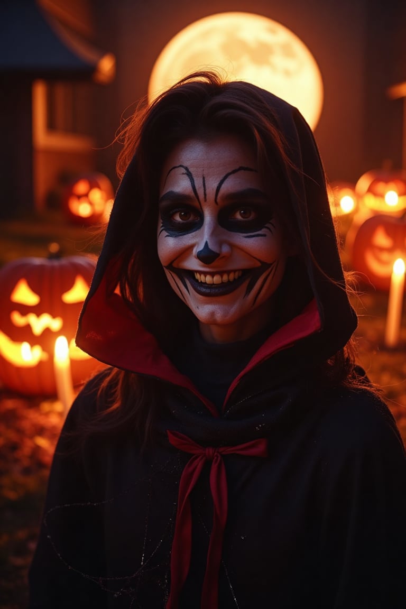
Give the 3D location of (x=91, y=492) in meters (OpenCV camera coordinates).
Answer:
(-0.33, 0.55, 2.04)

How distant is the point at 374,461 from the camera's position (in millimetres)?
1556

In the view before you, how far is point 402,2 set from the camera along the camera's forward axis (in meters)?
18.4

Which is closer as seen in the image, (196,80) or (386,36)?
(196,80)

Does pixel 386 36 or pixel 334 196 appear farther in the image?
pixel 386 36

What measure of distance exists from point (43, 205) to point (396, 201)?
23.5ft

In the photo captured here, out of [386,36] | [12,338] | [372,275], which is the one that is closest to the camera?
[12,338]

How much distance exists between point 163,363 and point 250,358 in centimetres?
23

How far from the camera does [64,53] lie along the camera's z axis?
1227 centimetres

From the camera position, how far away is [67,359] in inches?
150

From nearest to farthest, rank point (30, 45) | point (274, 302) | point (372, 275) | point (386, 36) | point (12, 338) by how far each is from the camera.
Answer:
point (274, 302)
point (12, 338)
point (372, 275)
point (30, 45)
point (386, 36)

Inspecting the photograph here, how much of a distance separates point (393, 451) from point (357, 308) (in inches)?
193

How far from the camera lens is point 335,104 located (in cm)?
1906

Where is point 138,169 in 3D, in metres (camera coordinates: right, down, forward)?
(-0.17, -0.35, 1.81)

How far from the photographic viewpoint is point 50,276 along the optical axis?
16.0ft

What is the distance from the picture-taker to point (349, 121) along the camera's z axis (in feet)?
63.0

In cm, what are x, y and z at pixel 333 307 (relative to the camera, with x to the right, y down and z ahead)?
(32, 1, 170)

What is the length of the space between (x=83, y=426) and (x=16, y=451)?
7.59 ft

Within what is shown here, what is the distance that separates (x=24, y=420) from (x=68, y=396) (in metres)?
0.89

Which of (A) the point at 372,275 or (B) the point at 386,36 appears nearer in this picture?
(A) the point at 372,275

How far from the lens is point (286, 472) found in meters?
1.63

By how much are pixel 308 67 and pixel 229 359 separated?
9703 millimetres

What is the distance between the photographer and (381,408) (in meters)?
1.66
